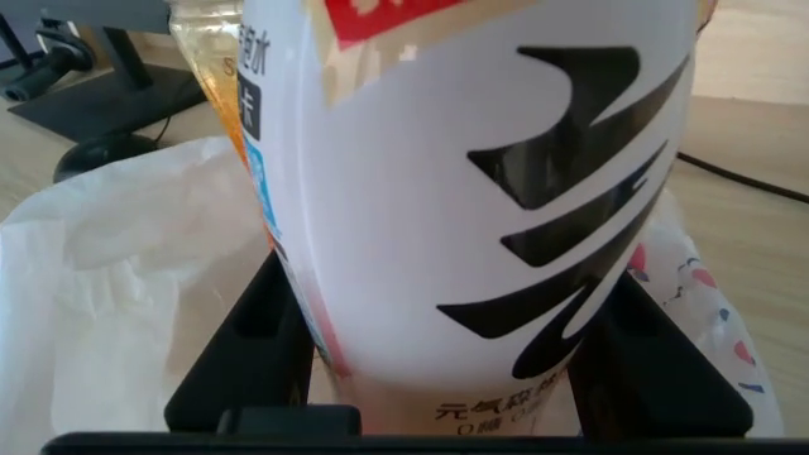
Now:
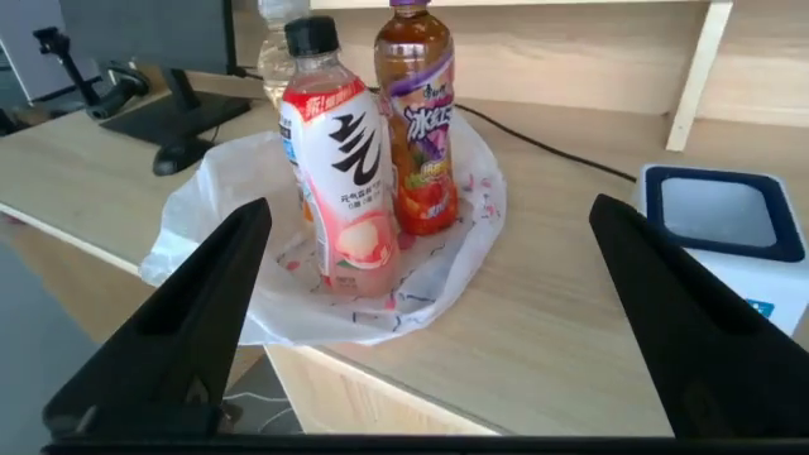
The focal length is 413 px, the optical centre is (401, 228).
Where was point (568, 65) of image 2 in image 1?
[736, 27]
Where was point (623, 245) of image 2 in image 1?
on the gripper
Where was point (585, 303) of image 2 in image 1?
out of view
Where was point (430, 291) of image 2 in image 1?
out of view
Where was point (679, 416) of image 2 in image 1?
on the gripper
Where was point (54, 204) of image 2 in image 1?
out of view
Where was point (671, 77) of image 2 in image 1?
out of view
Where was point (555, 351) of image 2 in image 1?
out of view
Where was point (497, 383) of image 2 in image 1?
out of view
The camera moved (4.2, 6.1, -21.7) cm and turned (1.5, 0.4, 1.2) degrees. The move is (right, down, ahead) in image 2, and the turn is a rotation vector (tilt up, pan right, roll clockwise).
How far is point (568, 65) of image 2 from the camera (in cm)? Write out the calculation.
In image 1: (736, 27)
Lens distortion: small
With the camera's turn undone = (736, 27) rotated by (-1.5, -0.4, -1.2) degrees = (723, 34)
Disparity in x = 723 - 568 = 155 px
Pixels from centre = 723 - 401 = 322 px
Depth = (focal length · move right - pixels from centre · move ahead) / disparity = (413 · 4.2 - 322 · (-21.7)) / 155 = (1734.6 - (-6987.4)) / 155 = 8722 / 155 = 56.3 cm
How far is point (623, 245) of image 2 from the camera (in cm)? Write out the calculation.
In image 1: it moves with the camera, so can't triangulate
Depth ≈ 10.7 cm
